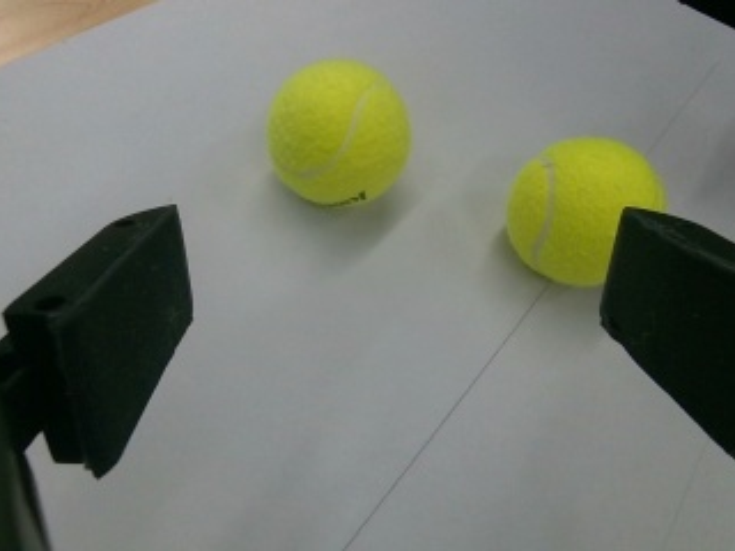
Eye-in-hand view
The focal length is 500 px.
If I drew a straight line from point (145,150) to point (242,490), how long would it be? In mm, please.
about 175 millimetres

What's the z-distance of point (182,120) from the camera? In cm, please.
about 26.9 centimetres

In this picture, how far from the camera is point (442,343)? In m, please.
about 0.221 metres

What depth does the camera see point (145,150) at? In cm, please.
about 25.4 centimetres

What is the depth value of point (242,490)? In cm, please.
about 17.8 centimetres

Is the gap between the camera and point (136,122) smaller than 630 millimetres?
yes

